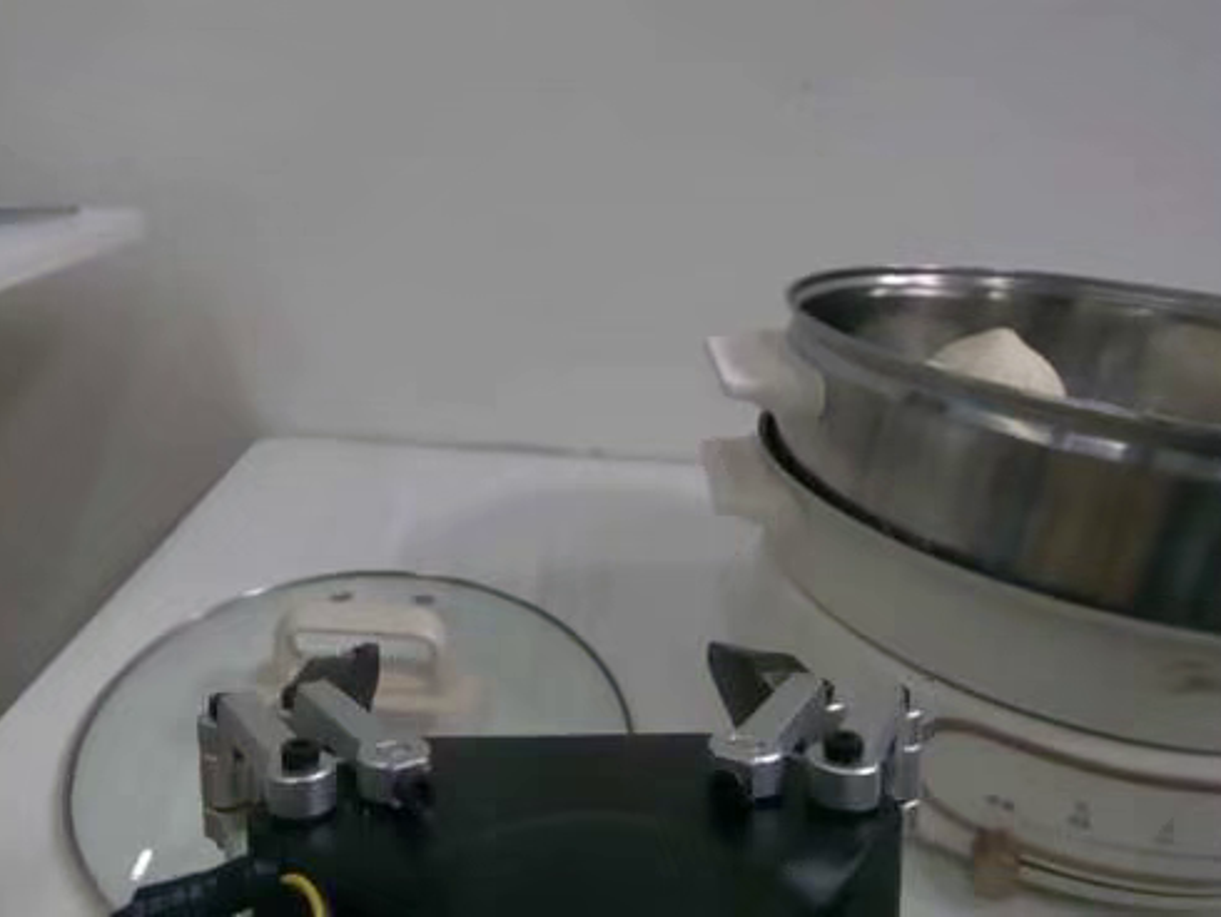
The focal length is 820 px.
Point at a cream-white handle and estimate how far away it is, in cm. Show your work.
Location: (763, 375)
Endpoints: (716, 372), (816, 372)
Span in pixels = 816 - 716 = 100 px
Actual span ~ 4.4 cm
Distance from the camera = focal length * actual span / span in pixels = 820 * 4.4 / 100 = 36.1 cm
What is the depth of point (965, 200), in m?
0.653
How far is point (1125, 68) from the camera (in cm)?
60.7
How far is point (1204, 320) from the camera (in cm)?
45.6
